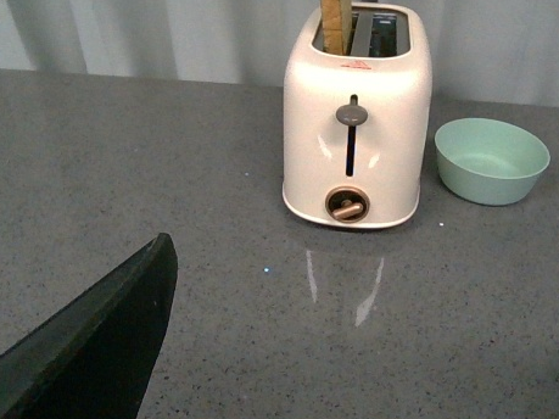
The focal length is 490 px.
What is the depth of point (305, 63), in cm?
39.2
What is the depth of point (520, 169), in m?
0.54
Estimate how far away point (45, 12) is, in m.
0.74
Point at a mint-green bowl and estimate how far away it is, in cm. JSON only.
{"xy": [491, 162], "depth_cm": 57.1}
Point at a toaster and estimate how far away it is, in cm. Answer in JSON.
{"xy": [356, 107], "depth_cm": 37.0}
